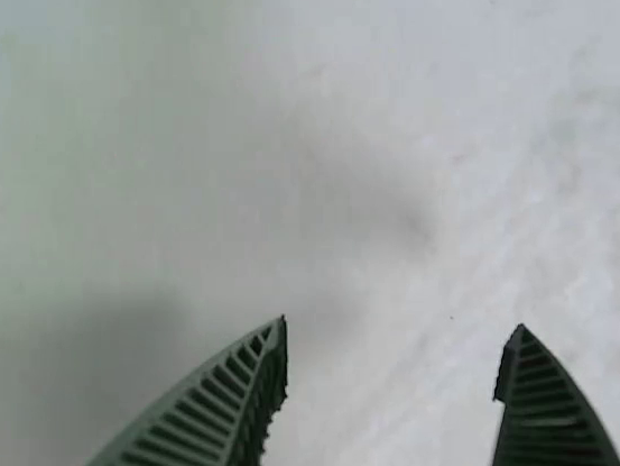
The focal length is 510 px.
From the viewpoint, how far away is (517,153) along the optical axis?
0.149m

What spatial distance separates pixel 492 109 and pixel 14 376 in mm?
160

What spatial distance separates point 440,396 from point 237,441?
8.1 centimetres

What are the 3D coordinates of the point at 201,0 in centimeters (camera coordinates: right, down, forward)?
(-3.1, -6.6, 14.6)

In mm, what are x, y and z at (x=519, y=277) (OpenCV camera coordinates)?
(62, 13, 150)

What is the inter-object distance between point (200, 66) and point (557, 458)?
5.04 inches

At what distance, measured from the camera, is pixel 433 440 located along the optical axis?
152mm

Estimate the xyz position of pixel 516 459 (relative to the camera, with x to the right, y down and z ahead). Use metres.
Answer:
(0.035, 0.038, 0.086)

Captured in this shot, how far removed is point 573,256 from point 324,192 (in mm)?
76

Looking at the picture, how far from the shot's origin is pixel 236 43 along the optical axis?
14.7cm

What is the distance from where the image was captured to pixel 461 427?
0.501 ft

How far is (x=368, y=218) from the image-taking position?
149 millimetres

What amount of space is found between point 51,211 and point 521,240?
138 mm

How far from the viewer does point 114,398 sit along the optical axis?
15.0cm

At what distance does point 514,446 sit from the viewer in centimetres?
8.9

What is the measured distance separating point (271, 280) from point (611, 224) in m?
0.101

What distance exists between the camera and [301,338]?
0.150 metres

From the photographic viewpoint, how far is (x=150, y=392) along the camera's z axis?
0.492ft
